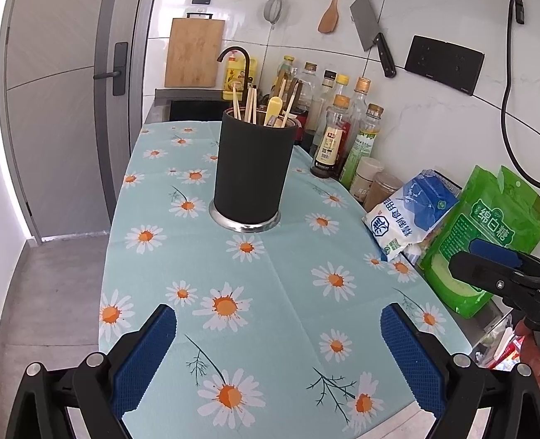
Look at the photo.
<question>How far away does point [107, 133] sit from the point where this was shot?
A. 639 millimeters B. 1118 millimeters C. 3423 millimeters D. 1957 millimeters</question>
<answer>B</answer>
<question>Tell me the distance from the camera to point [127, 384].
A. 293 millimeters B. 641 millimeters C. 134 millimeters D. 61 millimeters</question>
<answer>D</answer>
<question>how far away is point [375, 208] from the camera in this shot
A. 446 millimeters B. 846 millimeters</question>
<answer>A</answer>
<question>What's the depth to point [101, 256]?
A. 1347 millimeters B. 1919 millimeters C. 664 millimeters D. 946 millimeters</question>
<answer>A</answer>
<question>Of point [179, 104] and point [183, 199], which has the smaller depth?
A. point [183, 199] B. point [179, 104]</question>
<answer>A</answer>
<question>what depth is point [185, 338] at
A. 352 millimeters B. 157 millimeters C. 235 millimeters</question>
<answer>C</answer>
<question>Measure point [375, 208] to point [107, 133], straight line.
A. 2148 millimeters B. 1338 millimeters C. 834 millimeters</question>
<answer>B</answer>
